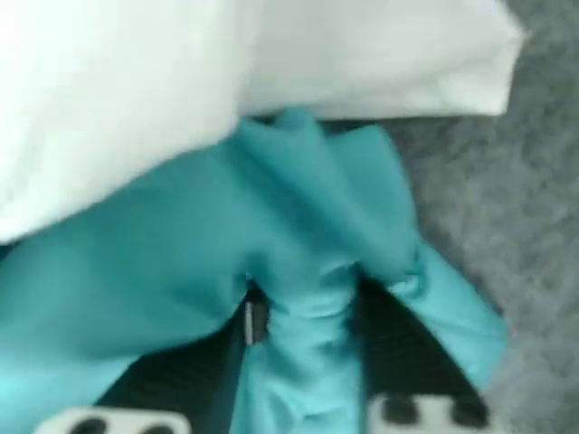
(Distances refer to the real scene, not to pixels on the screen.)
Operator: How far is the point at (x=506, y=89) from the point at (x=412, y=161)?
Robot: 2.7 centimetres
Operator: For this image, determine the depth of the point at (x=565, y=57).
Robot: 9.8 centimetres
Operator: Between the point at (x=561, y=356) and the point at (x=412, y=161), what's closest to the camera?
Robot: the point at (x=412, y=161)
